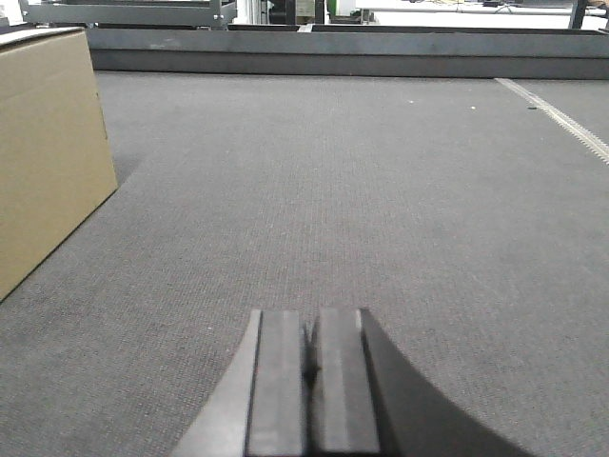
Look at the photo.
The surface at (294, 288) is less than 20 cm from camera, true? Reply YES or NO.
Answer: NO
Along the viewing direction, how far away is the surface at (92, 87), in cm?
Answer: ~43.6 cm
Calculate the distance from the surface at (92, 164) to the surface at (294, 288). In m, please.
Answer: ~0.239 m
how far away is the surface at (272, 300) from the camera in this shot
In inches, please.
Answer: ~13.3 in
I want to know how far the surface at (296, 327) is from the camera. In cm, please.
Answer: ~10.0 cm
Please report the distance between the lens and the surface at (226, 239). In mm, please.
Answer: ~397 mm
